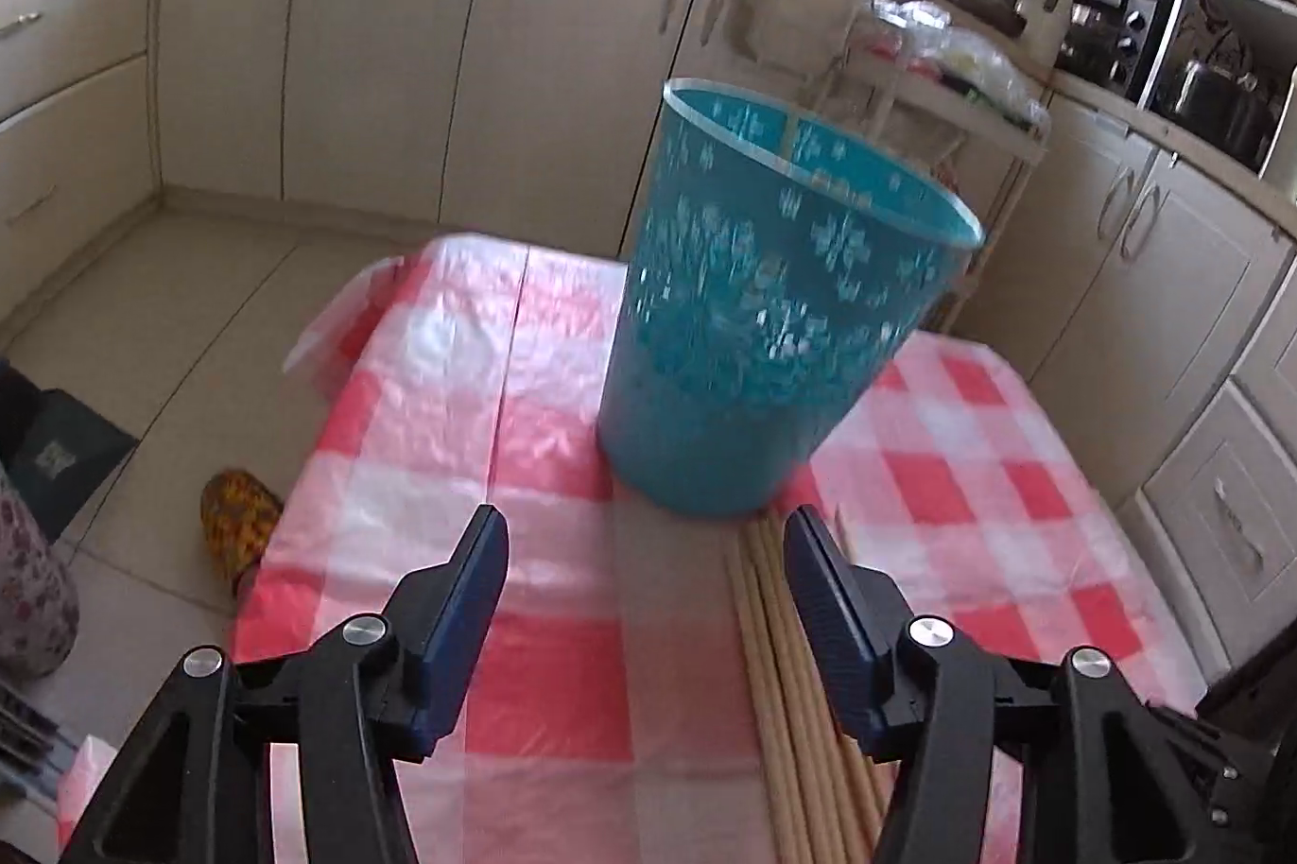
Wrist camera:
true width of the teal perforated bucket at (769, 313): 4 inches
the slipper at (240, 511) z distance from camera: 20 inches
point-to-point distance the red-and-white checked table at (543, 644)–the slipper at (240, 511): 20 inches
